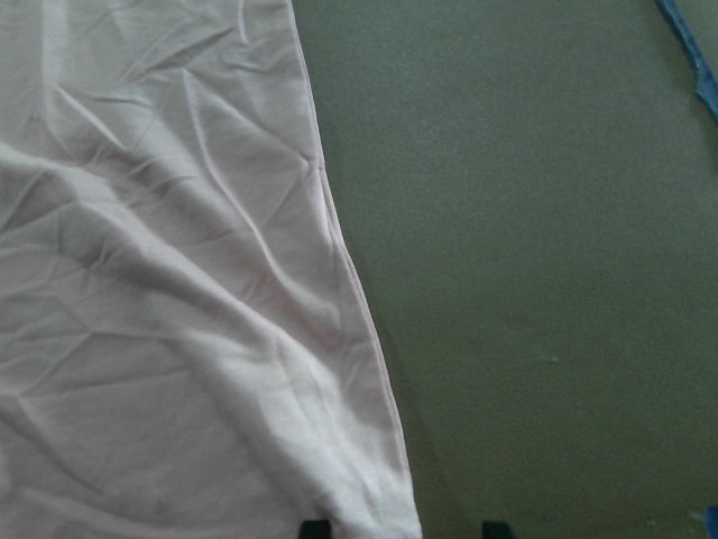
(1) Let me know the depth of the spot at 6,266. I need it in inches.
Solution: about 7.7 inches
(2) what is distance of the spot at 589,451 to the camera
I need it in inches.
Solution: about 6.3 inches
(3) Say the depth of the spot at 610,268. I need it in inches.
Solution: about 7.0 inches
(4) Could you estimate how far the spot at 644,428 is from the camera, in inches?
Solution: about 6.3 inches
